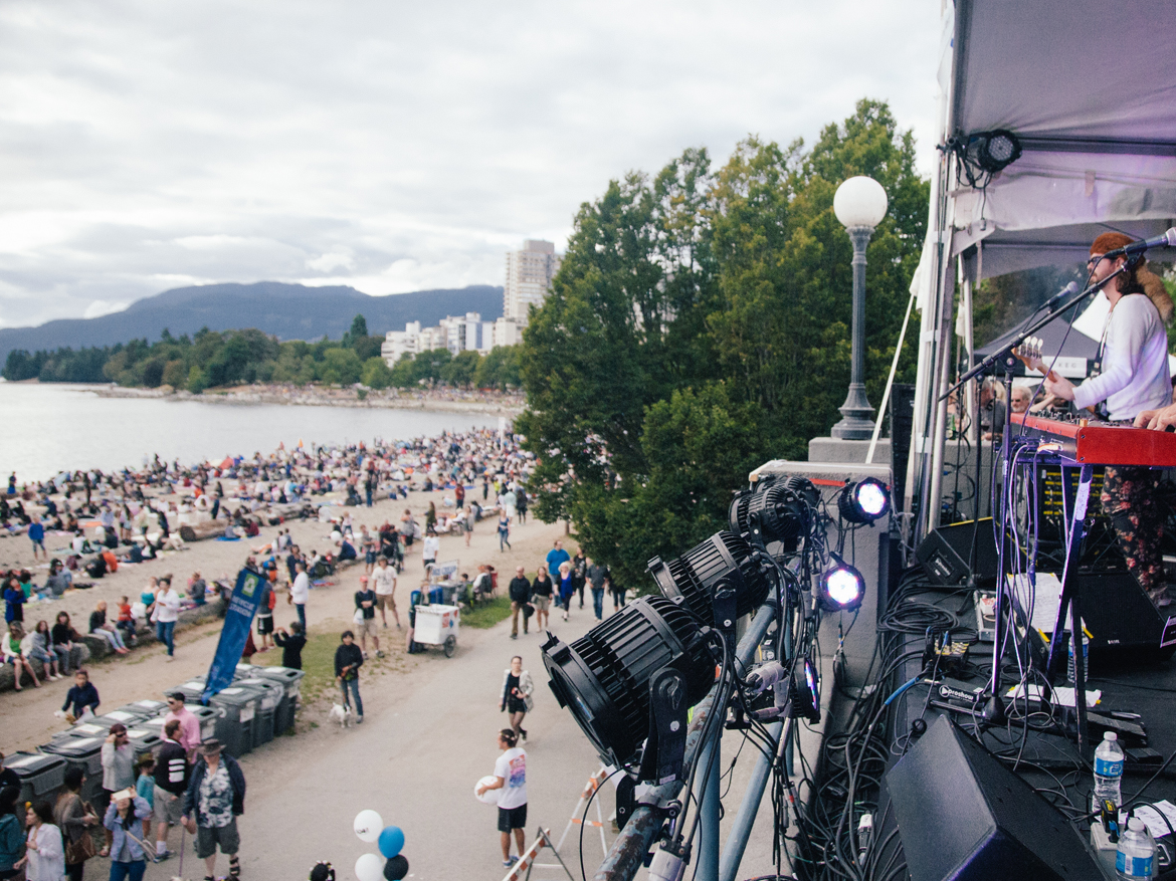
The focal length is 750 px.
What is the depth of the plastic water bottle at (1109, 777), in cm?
244.1
